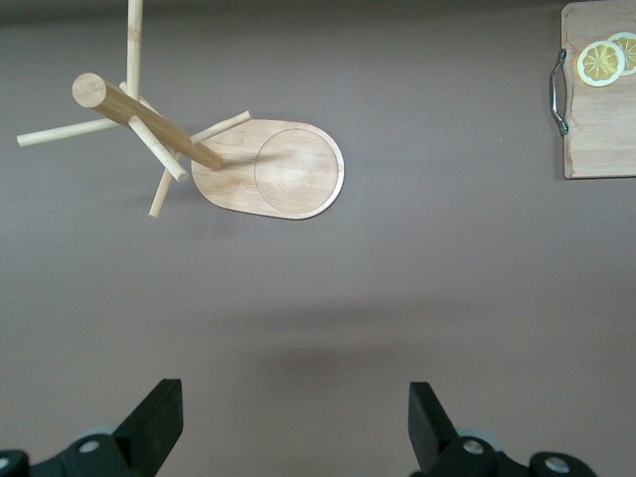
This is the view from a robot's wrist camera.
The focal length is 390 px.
Question: How far is it from the spot at (139,169) over to the rack at pixel (268,169) (mm)? Reply in plain English.
Answer: Roughly 193 mm in a straight line.

Question: How far is it from the spot at (189,423) over to the spot at (134,373) (mm)? Reply in plain English.
Answer: Roughly 112 mm in a straight line.

Question: How far is it from the spot at (616,314) over to the spot at (275,418) (mm)? Reply in plain English.
Answer: Roughly 515 mm in a straight line.

Question: How far is it from the spot at (206,78) over to the spot at (105,451) (mm)? Reply in plain English.
Answer: Roughly 550 mm in a straight line.

Question: Ranking the spot at (105,451) and the spot at (206,78) by distance from the camera, which comes out farther? Reply in plain English.
Answer: The spot at (206,78) lies farther out.

Question: Estimate the distance from the camera to the rack at pixel (268,169). (Unit: mm) Reply in plain English.
Answer: It's about 546 mm away.

Question: The spot at (275,418) — depth (mm)? Reply in plain English.
Answer: It's 568 mm away.

